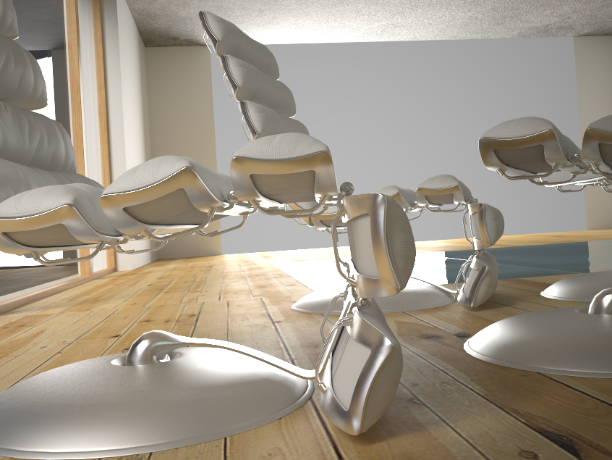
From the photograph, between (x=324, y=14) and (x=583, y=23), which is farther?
(x=583, y=23)

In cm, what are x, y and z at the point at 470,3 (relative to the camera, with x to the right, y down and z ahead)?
(169, -233, 654)

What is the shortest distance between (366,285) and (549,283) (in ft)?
5.82

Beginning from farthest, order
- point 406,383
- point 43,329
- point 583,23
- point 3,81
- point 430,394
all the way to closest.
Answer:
point 583,23, point 43,329, point 3,81, point 406,383, point 430,394

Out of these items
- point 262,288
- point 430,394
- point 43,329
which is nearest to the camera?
point 430,394

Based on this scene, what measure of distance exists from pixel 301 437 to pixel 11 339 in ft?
4.27

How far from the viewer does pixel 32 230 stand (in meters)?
0.80

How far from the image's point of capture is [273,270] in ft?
13.4

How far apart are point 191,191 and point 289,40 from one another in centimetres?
701

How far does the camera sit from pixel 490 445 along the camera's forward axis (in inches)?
29.5

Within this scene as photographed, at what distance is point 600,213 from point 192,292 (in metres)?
6.68

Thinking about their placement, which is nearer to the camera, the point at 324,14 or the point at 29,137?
the point at 29,137

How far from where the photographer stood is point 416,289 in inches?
79.4

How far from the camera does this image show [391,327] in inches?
63.9

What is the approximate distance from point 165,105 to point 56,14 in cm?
359

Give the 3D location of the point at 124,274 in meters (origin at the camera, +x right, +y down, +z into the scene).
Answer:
(-1.35, 0.33, 4.76)

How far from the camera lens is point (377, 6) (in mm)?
6467

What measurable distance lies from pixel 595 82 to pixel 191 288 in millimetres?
6864

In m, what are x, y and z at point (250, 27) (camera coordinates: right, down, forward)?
(-0.60, -2.19, 6.86)

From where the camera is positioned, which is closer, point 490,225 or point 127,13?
point 490,225

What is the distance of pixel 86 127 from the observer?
4499 mm

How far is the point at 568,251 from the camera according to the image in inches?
162

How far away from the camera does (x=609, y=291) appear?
1235mm
